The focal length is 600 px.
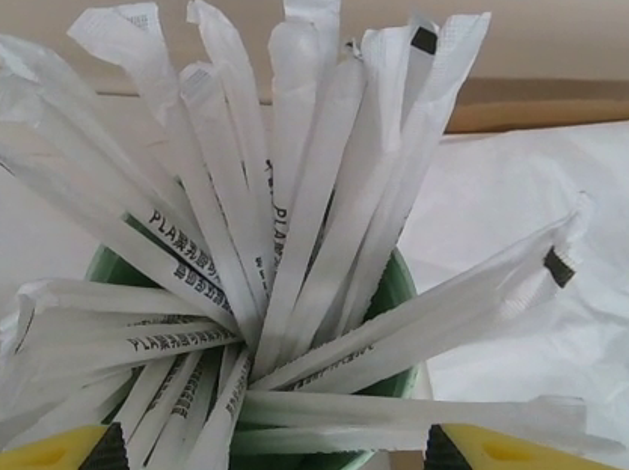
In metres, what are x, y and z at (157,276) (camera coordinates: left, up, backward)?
(0.051, -0.013, -0.188)

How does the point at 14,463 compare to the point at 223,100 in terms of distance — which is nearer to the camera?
the point at 14,463

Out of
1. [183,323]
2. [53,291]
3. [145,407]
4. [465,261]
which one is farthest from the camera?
[465,261]

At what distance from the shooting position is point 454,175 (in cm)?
33.2

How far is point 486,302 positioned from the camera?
152 millimetres

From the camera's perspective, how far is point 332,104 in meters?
0.156

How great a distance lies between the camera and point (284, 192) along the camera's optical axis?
180 mm

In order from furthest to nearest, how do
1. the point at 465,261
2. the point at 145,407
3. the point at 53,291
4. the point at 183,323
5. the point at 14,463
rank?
the point at 465,261 > the point at 183,323 > the point at 145,407 > the point at 53,291 > the point at 14,463

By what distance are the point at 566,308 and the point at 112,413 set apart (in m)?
0.243

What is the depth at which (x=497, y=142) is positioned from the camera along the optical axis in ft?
1.132

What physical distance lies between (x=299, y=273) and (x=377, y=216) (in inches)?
1.36

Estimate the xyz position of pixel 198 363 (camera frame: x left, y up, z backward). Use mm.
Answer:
(40, -44, -199)

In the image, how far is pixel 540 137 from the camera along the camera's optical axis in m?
0.350

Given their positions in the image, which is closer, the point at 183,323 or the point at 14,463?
the point at 14,463

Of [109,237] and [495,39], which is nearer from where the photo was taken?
[109,237]

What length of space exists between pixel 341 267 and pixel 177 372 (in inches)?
2.43

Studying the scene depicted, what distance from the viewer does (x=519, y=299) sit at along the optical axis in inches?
5.77

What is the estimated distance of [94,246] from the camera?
33.3 cm

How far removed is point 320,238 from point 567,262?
73mm

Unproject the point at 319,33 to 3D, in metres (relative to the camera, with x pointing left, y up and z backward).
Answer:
(-0.001, 0.052, -0.153)

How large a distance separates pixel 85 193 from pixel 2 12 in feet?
0.747

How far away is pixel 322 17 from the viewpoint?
15.2 cm

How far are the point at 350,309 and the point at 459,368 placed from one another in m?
0.121
